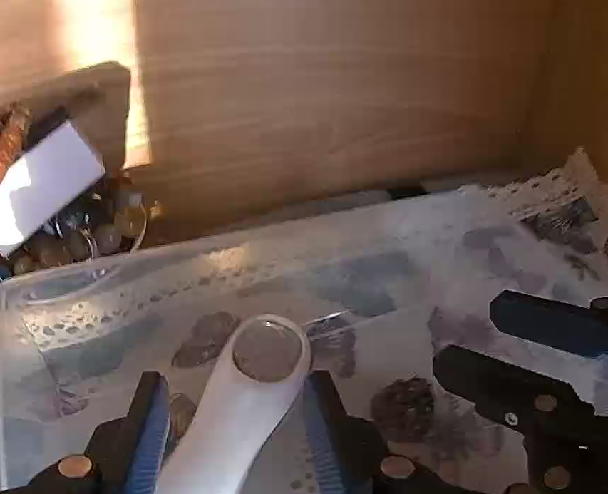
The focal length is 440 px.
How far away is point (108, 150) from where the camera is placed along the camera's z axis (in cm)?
26.1

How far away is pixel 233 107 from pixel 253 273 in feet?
0.376

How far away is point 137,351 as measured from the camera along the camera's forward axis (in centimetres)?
21.2

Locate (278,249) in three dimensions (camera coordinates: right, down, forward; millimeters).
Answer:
(-16, 1, 276)

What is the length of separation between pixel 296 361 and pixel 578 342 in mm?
118

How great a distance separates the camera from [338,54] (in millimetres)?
295

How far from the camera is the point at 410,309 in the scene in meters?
0.262

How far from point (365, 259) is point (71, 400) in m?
0.199

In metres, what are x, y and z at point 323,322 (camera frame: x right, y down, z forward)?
(0.011, 0.042, 0.245)

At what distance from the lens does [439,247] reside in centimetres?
31.1

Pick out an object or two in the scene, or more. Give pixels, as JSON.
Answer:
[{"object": "clear plastic bin", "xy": [1, 383]}]

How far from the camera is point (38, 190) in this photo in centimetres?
18.1

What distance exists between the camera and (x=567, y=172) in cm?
37.7

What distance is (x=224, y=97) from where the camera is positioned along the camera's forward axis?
0.913 ft

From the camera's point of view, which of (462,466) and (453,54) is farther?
(453,54)

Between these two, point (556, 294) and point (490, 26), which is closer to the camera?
point (556, 294)

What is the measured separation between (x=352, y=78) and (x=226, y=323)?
203mm

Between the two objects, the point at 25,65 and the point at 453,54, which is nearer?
the point at 25,65
